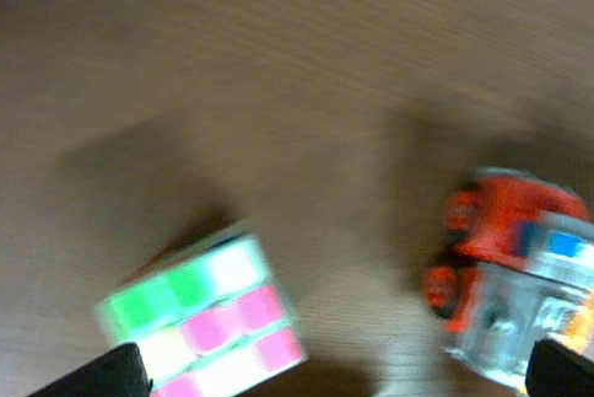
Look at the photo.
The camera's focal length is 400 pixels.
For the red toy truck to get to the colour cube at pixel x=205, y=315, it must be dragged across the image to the left.
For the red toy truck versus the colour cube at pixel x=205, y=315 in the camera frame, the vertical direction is up.
